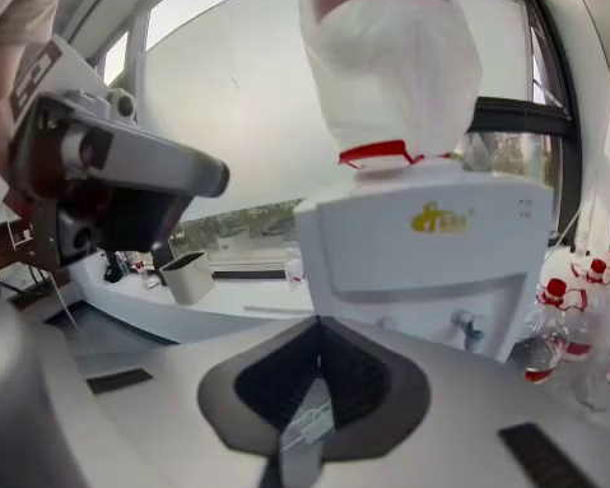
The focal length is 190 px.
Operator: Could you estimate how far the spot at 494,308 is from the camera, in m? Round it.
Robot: I'd estimate 0.17 m.
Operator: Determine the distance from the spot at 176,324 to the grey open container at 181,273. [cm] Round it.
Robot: Roughly 34 cm.
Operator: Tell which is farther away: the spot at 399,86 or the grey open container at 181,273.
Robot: The farther one is the grey open container at 181,273.
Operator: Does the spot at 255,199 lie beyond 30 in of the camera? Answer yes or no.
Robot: Yes.
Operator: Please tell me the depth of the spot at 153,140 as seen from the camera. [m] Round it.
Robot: Depth: 0.08 m.
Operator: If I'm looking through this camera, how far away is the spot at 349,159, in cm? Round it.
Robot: 24 cm.
